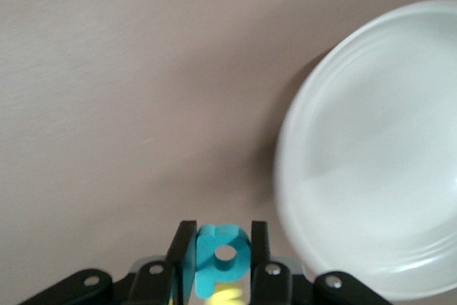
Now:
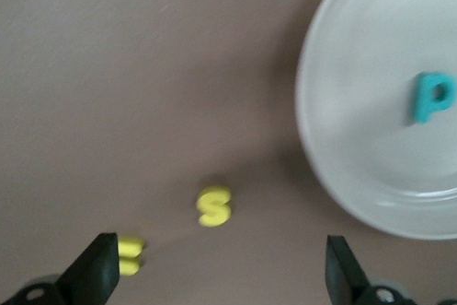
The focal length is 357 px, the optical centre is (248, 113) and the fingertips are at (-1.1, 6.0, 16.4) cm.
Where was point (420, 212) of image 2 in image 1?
[411, 271]
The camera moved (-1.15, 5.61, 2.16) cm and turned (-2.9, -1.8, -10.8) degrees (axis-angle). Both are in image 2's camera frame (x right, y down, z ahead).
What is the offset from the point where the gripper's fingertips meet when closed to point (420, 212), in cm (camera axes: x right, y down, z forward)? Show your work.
Match in image 1: (411, 271)
Lens distortion: small
Corrected for the turn = (411, 271) rotated by (2.9, 1.8, 10.8) degrees = (390, 280)
Shift in y = 280 - 212 = 68 px
Pixels from centre = 280 - 113 = 167 px
Depth = (focal length · move down - pixels from centre · move ahead) / shift = (357 · 5.61 - 167 · 2.16) / 68 = (2002.77 - 360.72) / 68 = 1642.05 / 68 = 24.1 cm
Right of the camera = (x - centre x) · depth / focal length = (420 - 248) · 24.1 / 357 = 11.6 cm
Down from the camera = (y - centre y) · depth / focal length = (212 - 113) · 24.1 / 357 = 6.7 cm
Offset = (right, down, depth) - fingertips = (11.6, 6.7, 24.1) - (-1.1, 6.0, 16.4) = (12.7, 0.7, 7.7) cm
Would closing now pinch that exact spot? no
